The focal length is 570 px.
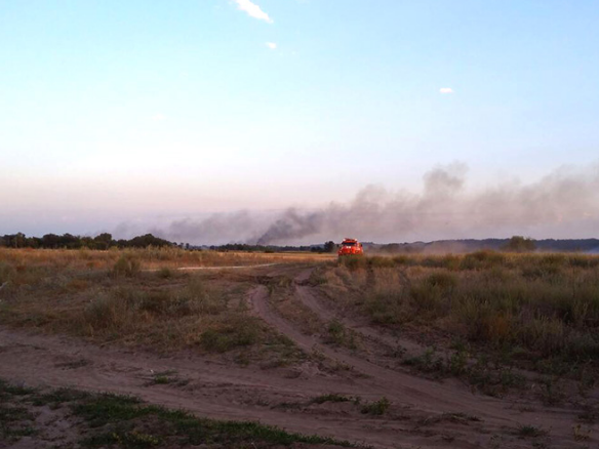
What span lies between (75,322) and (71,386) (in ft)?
18.3

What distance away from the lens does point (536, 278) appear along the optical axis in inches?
689

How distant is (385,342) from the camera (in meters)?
11.1

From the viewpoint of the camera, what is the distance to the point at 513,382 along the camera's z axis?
8050mm

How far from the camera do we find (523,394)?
764 centimetres

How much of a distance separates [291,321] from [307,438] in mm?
7971

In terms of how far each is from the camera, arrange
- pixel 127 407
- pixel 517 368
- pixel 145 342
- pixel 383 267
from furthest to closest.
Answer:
pixel 383 267, pixel 145 342, pixel 517 368, pixel 127 407

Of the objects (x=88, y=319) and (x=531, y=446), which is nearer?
(x=531, y=446)

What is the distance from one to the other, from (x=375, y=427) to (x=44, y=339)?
969 centimetres

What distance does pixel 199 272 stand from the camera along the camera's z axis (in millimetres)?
26001

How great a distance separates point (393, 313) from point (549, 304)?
3.42m

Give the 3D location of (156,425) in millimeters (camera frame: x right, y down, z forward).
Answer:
(-1621, 2294, 6614)

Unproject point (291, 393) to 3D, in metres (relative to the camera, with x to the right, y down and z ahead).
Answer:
(-0.11, 2.43, 8.25)

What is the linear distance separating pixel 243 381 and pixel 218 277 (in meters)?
15.1

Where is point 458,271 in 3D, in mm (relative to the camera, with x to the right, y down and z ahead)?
(6845, 2008, 24135)

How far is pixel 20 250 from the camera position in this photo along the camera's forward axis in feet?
150

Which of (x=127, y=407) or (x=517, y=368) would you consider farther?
(x=517, y=368)

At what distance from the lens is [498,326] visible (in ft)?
34.2

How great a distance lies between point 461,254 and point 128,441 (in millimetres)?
33195

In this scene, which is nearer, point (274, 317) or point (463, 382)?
point (463, 382)

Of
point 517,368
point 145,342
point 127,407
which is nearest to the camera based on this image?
point 127,407

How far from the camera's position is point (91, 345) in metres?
12.5

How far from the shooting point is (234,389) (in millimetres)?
8655
